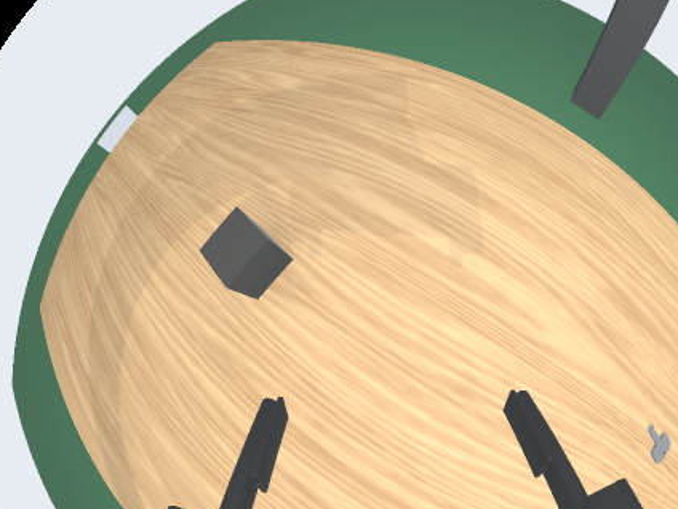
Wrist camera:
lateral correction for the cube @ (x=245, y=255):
9.2 cm to the left
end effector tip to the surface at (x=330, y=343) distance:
10.4 cm
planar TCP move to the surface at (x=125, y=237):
32.3 cm to the left, then 4.5 cm up
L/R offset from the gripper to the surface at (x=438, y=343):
3.5 cm to the right
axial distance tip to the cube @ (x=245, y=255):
9.2 cm
